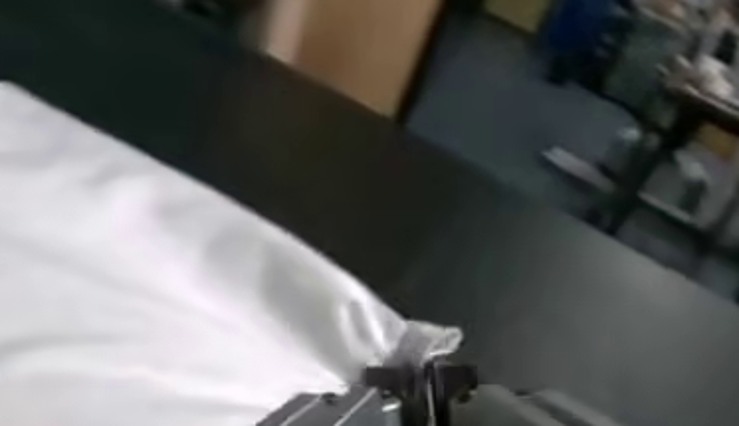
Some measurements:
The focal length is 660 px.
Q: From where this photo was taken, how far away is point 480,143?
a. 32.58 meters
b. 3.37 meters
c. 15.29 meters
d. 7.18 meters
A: b
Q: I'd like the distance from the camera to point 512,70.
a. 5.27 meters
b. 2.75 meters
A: a
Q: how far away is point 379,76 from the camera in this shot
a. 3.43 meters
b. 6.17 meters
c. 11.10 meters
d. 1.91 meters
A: d
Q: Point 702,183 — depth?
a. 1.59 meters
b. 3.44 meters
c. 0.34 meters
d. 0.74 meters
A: b
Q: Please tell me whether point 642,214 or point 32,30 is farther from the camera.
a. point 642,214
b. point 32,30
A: a
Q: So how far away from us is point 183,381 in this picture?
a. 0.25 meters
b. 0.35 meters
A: a
